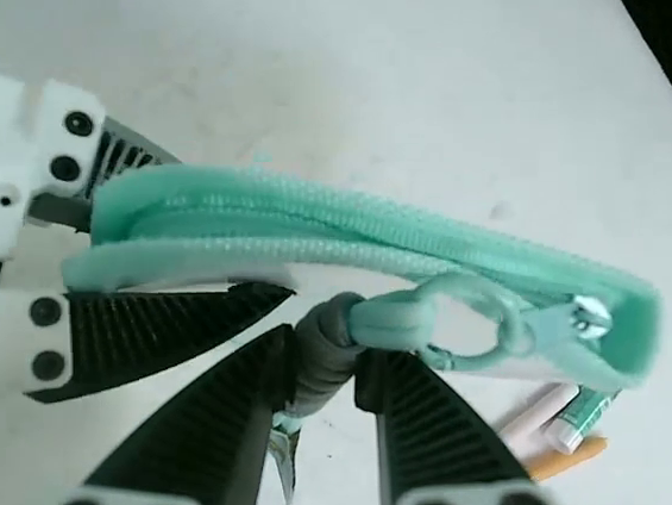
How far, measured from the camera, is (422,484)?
0.083 meters

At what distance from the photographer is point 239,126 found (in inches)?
12.14

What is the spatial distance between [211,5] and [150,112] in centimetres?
7.3

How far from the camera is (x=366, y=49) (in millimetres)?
334

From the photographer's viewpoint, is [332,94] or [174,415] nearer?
[174,415]

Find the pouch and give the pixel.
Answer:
(340, 229)

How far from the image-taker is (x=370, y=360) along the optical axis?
11.8 cm

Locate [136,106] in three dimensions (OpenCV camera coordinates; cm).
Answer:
(-10.8, -7.9, 29.4)

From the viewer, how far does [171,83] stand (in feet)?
0.985

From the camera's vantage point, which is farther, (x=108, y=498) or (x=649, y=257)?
(x=649, y=257)

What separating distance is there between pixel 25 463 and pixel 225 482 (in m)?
0.238

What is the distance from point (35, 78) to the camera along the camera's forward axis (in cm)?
28.1

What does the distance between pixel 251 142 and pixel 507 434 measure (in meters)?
0.240

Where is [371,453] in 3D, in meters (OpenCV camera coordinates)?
(0.021, 0.120, 0.319)

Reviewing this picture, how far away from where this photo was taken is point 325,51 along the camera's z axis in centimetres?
32.6

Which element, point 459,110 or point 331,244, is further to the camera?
point 459,110

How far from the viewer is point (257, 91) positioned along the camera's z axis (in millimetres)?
313

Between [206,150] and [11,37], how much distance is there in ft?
0.365
